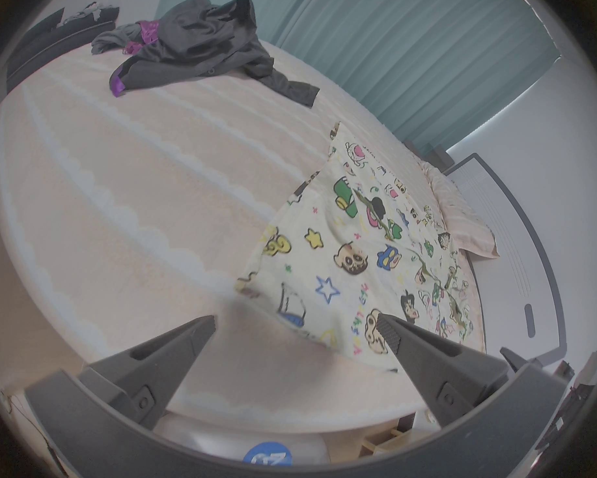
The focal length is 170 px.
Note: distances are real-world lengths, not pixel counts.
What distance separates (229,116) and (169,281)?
0.213 m

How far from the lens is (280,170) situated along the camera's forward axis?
18.7cm

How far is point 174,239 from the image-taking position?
10.1cm

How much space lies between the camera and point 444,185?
0.762m

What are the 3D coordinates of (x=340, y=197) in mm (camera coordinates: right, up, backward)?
(52, 51, -202)

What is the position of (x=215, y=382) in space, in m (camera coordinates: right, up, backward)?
(-0.051, -0.090, -0.079)

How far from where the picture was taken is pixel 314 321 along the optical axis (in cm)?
13.1

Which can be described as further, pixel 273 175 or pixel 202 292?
pixel 273 175

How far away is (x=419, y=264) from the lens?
27.1 centimetres

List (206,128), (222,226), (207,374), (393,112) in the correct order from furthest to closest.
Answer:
(393,112) → (206,128) → (222,226) → (207,374)

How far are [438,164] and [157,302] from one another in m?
1.858

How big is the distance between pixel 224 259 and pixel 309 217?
0.089 metres

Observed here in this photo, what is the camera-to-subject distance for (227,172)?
0.485 feet

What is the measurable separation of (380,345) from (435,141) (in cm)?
197.3

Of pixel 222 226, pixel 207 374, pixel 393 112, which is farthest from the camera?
pixel 393 112

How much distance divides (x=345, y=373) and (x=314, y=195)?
0.584 ft

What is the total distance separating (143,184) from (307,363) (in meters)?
0.191

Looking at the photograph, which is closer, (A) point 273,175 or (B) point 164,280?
(B) point 164,280

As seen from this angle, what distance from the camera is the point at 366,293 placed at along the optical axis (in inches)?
6.86

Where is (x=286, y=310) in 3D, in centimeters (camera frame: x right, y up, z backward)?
(-0.9, -5.4, -12.3)

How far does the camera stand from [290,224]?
153 millimetres

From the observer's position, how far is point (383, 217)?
0.251m
